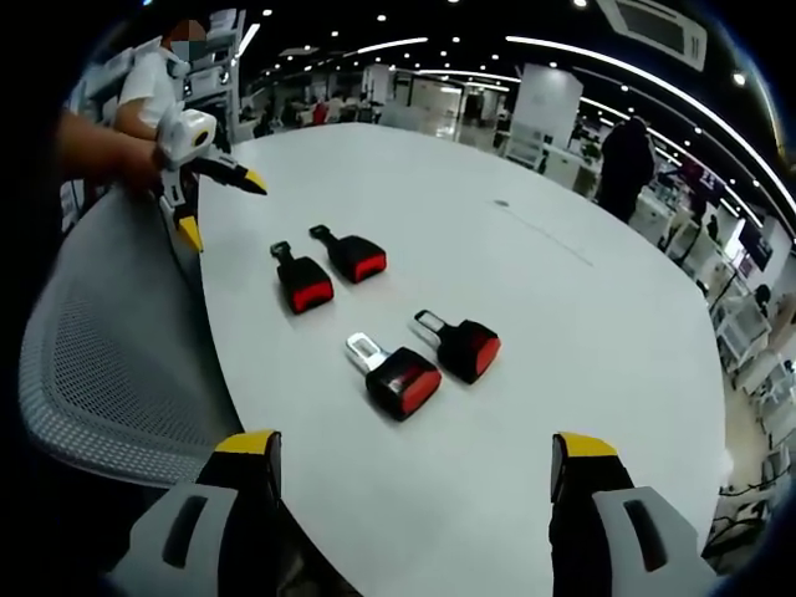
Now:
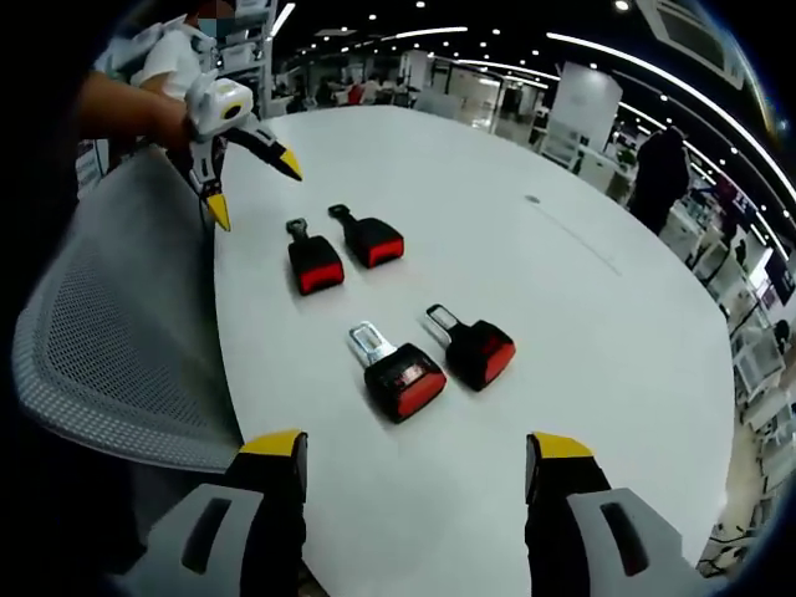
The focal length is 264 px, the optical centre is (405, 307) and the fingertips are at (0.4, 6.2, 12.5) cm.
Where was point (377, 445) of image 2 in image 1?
[382, 445]
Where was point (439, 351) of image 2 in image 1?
[431, 352]
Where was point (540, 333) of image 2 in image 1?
[522, 328]
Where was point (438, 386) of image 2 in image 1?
[434, 383]
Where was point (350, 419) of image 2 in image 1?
[354, 423]
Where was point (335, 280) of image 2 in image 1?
[325, 297]
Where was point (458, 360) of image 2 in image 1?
[449, 358]
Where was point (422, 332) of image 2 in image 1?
[412, 337]
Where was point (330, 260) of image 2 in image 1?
[319, 279]
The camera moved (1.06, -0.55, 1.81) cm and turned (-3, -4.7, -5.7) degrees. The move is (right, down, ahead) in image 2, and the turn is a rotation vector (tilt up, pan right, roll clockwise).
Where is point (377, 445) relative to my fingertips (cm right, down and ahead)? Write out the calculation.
Same point in image 1: (382, 445)
Lens distortion: small
Without the rotation = (382, 445) rotated by (3, 4.7, 5.7) degrees = (392, 425)
Shift in y = 425 - 445 = -20 px
Pixels from centre = 425 - 307 = 118 px
Depth = (focal length * move down - pixels from centre * move ahead) / shift = (264 * (-0.55) - 118 * 1.81) / (-20) = (-145.2 - 213.58) / (-20) = -358.78 / (-20) = 17.9 cm
Right of the camera ~ -2.1 cm
Down from the camera ~ 10.4 cm
From the fingertips = (right, down, depth) - fingertips = (-2.1, 10.4, 17.9) - (0.4, 6.2, 12.5) = (-2.5, 4.2, 5.4) cm
Would the fingertips close on that exact spot? no
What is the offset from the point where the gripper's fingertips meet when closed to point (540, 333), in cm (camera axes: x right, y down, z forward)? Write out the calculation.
Same point in image 1: (522, 328)
Lens distortion: small
Without the rotation = (522, 328) rotated by (3, 4.7, 5.7) degrees = (546, 328)
Shift in x = 546 - 540 = 6 px, too small to triangulate
Depth ~ 26.6 cm
Right of the camera ~ 14.9 cm
Down from the camera ~ 2.9 cm
From the fingertips = (right, down, depth) - fingertips = (14.9, 2.9, 26.6) - (0.4, 6.2, 12.5) = (14.5, -3.3, 14.1) cm
Would the fingertips close on that exact spot? no
